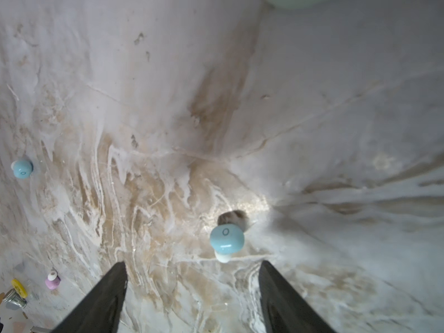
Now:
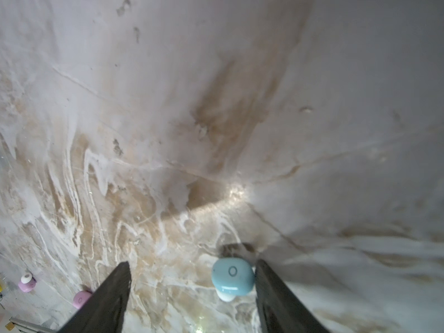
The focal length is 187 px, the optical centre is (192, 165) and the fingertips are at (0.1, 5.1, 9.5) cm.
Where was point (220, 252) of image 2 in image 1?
[217, 222]
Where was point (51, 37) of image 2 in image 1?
[87, 63]
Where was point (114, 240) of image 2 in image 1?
[131, 225]
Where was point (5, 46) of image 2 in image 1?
[53, 72]
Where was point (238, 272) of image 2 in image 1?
[230, 231]
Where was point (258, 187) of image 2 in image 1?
[239, 160]
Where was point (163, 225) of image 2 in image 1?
[171, 204]
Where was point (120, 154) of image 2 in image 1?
[136, 146]
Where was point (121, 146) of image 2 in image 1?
[137, 140]
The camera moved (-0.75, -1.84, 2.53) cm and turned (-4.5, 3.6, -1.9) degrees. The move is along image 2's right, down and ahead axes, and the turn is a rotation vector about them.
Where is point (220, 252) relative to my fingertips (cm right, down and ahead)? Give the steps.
Same point in image 1: (217, 222)
Lens distortion: small
Corrected for the turn = (217, 222) rotated by (4.5, -3.6, 1.9) degrees = (203, 207)
Shift in y = 207 − 252 = -45 px
Pixels from centre = 207 − 165 = 42 px
Depth = (focal length × move down − pixels from centre × move ahead) ÷ shift = (187 × (-1.84) − 42 × 2.53) ÷ (-45) = (-344.08 − 106.26) ÷ (-45) = -450.34 ÷ (-45) = 10.0 cm
Right of the camera ≈ 1.5 cm
Down from the camera ≈ 4.3 cm
From the fingertips = (right, down, depth) − fingertips = (1.5, 4.3, 10.0) − (0.1, 5.1, 9.5) = (1.4, -0.8, 0.5) cm
Between the fingers? maybe
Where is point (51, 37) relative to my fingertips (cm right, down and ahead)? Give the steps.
Same point in image 1: (87, 63)
Lens distortion: small
Corrected for the turn = (87, 63) rotated by (4.5, -3.6, 1.9) degrees = (69, 34)
Shift in x = 69 − 51 = 18 px
Pixels from centre = 69 − 192 = -123 px
Depth = (focal length × move right − pixels from centre × move ahead) ÷ shift = (187 × (-0.75) − (-123) × 2.53) ÷ 18 = (-140.25 − (-311.19)) ÷ 18 = 170.94 ÷ 18 = 9.5 cm
Right of the camera ≈ -7.2 cm
Down from the camera ≈ -6.1 cm
From the fingertips = (right, down, depth) − fingertips = (-7.2, -6.1, 9.5) − (0.1, 5.1, 9.5) = (-7.3, -11.2, 0.0) cm
Between the fingers? no
